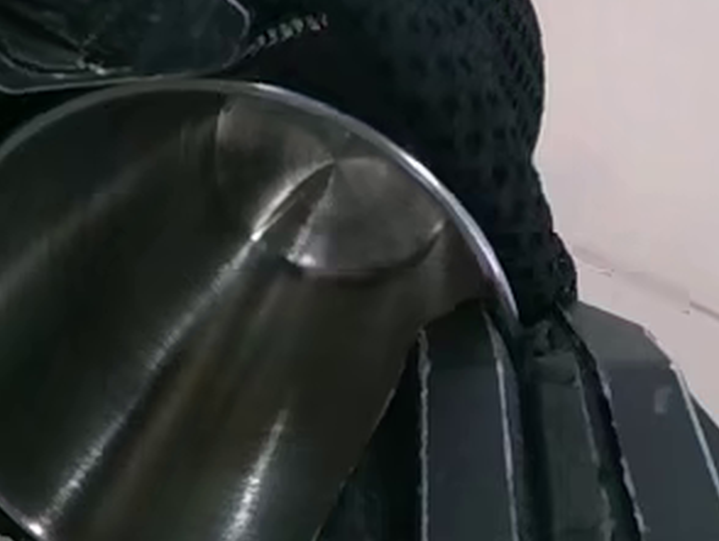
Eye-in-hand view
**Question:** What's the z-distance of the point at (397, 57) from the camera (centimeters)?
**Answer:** The point at (397, 57) sits about 8.7 cm away.

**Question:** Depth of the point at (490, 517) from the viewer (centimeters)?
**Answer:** Maybe 6.2 cm.

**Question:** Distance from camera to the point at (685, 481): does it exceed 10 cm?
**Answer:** no

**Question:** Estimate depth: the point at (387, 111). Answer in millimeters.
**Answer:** Estimated at 86 mm.

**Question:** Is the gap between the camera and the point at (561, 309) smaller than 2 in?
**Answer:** no

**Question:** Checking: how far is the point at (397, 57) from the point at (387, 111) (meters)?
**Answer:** I get 0.005 m.

